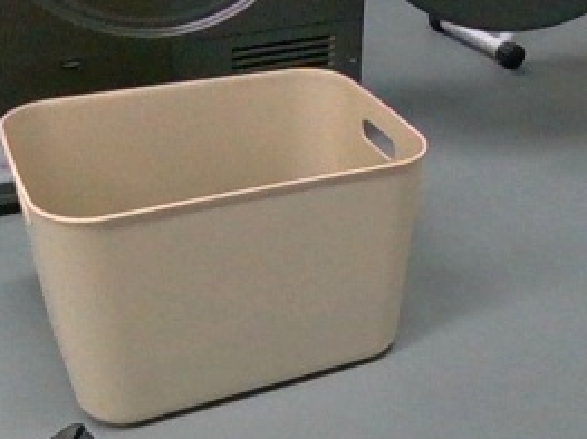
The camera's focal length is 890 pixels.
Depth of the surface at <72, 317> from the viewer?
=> 80 cm
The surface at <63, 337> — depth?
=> 82 cm
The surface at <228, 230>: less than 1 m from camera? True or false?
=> True
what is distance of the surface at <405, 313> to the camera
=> 105 cm
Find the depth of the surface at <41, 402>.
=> 89 cm
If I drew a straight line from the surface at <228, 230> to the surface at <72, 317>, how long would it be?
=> 16 cm
